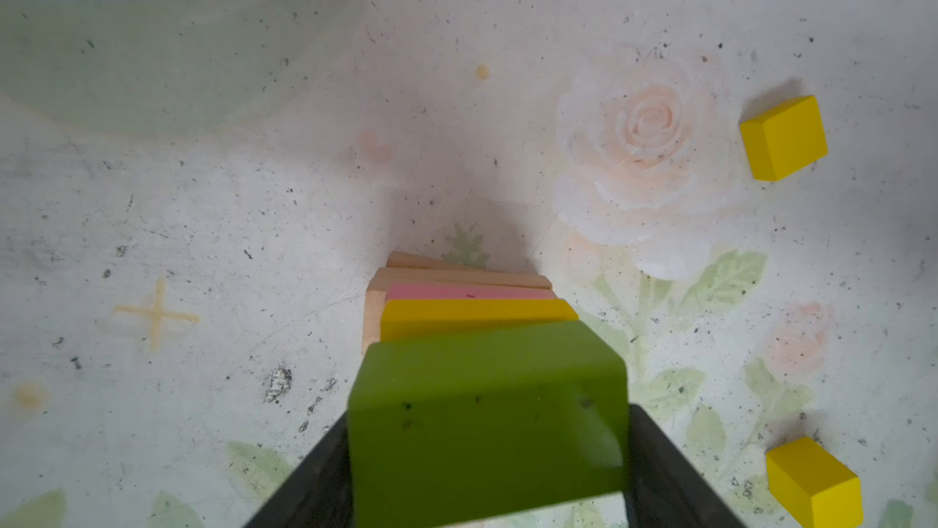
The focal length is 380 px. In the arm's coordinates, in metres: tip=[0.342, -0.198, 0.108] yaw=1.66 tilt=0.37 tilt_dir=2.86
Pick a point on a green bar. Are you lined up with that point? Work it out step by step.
Green bar: at (488, 419)
Where the gripper would land: (491, 433)
Offset right in the image ≈ -0.002 m
Offset up in the image ≈ 0.009 m
Image right, in the arm's axes = (cos(yaw), sin(yaw)) = (cos(1.66), sin(1.66)) = (-0.089, 0.996)
Image up, in the arm's axes = (-sin(yaw), cos(yaw)) = (-0.996, -0.089)
Move = offset right · image right + offset up · image up = -0.002 · (-0.089, 0.996) + 0.009 · (-0.996, -0.089) = (-0.009, -0.003) m
Goal = tip + move = (0.342, -0.198) + (-0.009, -0.003) = (0.333, -0.201) m
Distance to move = √((-0.009)² + (-0.003)²) = 0.009 m
Lined up (within 0.02 m)? 0.009 < 0.02, so yes
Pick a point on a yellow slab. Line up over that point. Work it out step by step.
Yellow slab: at (410, 319)
Where the gripper would land: (491, 433)
Offset right in the image ≈ -0.021 m
Offset up in the image ≈ 0.020 m
Image right, in the arm's axes = (cos(yaw), sin(yaw)) = (cos(1.66), sin(1.66)) = (-0.089, 0.996)
Image up, in the arm's axes = (-sin(yaw), cos(yaw)) = (-0.996, -0.089)
Move = offset right · image right + offset up · image up = -0.021 · (-0.089, 0.996) + 0.020 · (-0.996, -0.089) = (-0.018, -0.023) m
Goal = tip + move = (0.342, -0.198) + (-0.018, -0.023) = (0.324, -0.221) m
Distance to move = √((-0.018)² + (-0.023)²) = 0.029 m
Already lined up (within 0.02 m)? 0.029 ≥ 0.02, so no
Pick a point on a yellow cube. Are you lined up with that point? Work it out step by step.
Yellow cube: at (813, 485)
Where the gripper would land: (491, 433)
Offset right in the image ≈ 0.188 m
Offset up in the image ≈ -0.101 m
Image right, in the arm's axes = (cos(yaw), sin(yaw)) = (cos(1.66), sin(1.66)) = (-0.089, 0.996)
Image up, in the arm's axes = (-sin(yaw), cos(yaw)) = (-0.996, -0.089)
Move = offset right · image right + offset up · image up = 0.188 · (-0.089, 0.996) + (-0.101) · (-0.996, -0.089) = (0.084, 0.196) m
Goal = tip + move = (0.342, -0.198) + (0.084, 0.196) = (0.426, -0.002) m
Distance to move = √(0.084² + 0.196²) = 0.213 m
Lined up (within 0.02 m)? 0.213 ≥ 0.02, so no
